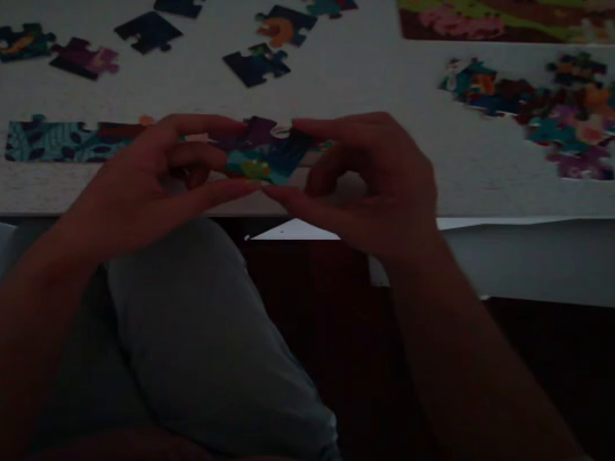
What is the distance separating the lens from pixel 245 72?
30.2cm

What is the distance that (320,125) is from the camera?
213 millimetres

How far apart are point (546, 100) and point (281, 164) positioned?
0.29 metres

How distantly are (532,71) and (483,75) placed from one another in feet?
0.17

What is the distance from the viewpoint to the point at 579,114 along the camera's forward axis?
0.38 metres

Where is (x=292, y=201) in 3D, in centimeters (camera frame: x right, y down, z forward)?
(-1.0, -2.5, 23.5)

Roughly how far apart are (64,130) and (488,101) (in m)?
0.37

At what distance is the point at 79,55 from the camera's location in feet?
0.83

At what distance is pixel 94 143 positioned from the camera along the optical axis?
9.73 inches

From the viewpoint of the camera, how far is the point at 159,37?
28.0 cm

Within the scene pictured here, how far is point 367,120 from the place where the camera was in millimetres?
221

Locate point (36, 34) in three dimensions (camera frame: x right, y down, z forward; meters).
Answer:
(-0.229, -0.226, 0.244)

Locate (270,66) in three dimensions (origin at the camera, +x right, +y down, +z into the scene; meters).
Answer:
(-0.032, -0.194, 0.310)

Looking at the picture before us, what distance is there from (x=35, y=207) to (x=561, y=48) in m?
0.51

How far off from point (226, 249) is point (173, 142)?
197 mm

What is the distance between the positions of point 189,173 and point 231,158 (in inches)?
1.48

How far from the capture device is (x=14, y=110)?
23.0 centimetres

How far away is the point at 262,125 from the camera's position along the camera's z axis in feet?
0.70
